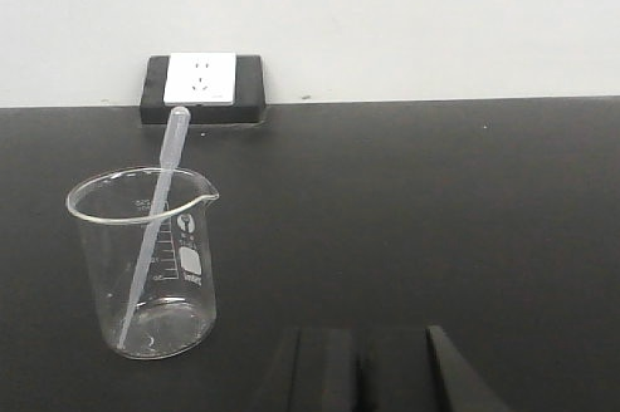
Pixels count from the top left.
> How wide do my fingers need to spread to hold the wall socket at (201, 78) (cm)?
8.7 cm
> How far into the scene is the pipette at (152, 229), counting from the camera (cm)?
33.4 cm
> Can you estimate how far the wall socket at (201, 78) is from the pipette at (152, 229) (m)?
0.516 m
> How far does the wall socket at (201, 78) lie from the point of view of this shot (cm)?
80.8 cm
